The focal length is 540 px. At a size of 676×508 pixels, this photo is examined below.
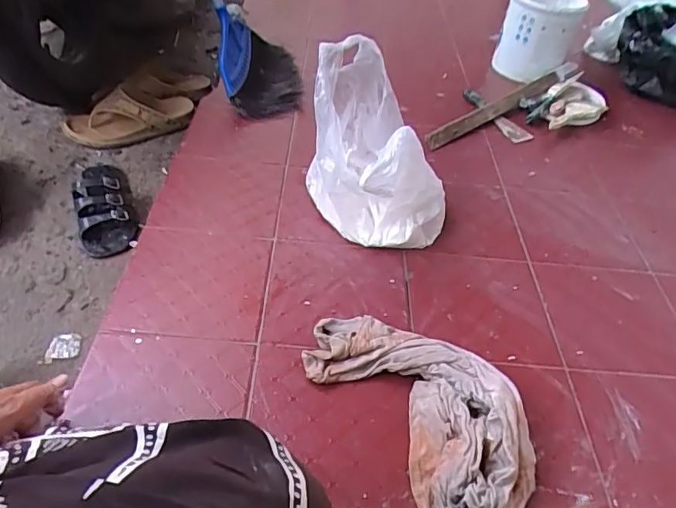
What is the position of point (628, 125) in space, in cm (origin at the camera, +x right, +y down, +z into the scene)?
(64.0, -28.2, 118.8)

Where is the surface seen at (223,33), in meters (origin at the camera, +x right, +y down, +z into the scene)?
(-0.204, -0.394, 0.965)

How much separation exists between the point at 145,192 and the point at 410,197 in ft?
1.431

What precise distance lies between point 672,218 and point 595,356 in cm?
38.6

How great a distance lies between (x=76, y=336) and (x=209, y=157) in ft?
1.301

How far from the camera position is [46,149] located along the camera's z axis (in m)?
0.956

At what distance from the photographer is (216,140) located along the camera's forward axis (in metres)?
1.004

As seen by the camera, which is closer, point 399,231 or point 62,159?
point 399,231

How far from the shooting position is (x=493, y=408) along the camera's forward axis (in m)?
0.595

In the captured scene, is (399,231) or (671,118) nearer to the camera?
(399,231)

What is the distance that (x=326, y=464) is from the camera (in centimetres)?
58.2

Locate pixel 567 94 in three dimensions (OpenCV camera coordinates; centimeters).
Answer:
(52.6, -36.7, 123.8)

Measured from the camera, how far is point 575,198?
39.28 inches

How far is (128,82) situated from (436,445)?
34.78 inches

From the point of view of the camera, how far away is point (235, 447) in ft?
1.479

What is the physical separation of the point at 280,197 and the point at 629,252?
1.919ft

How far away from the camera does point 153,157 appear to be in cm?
96.0

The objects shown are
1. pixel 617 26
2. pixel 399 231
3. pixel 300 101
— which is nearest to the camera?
pixel 399 231

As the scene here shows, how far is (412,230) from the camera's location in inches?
32.47

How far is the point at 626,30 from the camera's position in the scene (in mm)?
1346

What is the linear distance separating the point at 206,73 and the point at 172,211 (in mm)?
443

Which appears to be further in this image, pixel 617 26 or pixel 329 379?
pixel 617 26

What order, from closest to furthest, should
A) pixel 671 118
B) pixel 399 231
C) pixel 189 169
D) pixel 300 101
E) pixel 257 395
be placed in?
pixel 257 395 → pixel 399 231 → pixel 189 169 → pixel 300 101 → pixel 671 118
